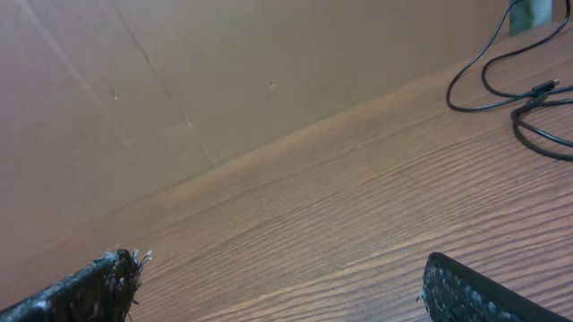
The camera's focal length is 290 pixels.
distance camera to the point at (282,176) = 19 inches
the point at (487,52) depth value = 22 inches
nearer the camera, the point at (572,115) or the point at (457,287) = the point at (457,287)
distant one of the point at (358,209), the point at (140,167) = the point at (140,167)
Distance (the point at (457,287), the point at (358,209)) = 11 inches
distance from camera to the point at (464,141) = 15 inches
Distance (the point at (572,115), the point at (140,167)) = 29 inches
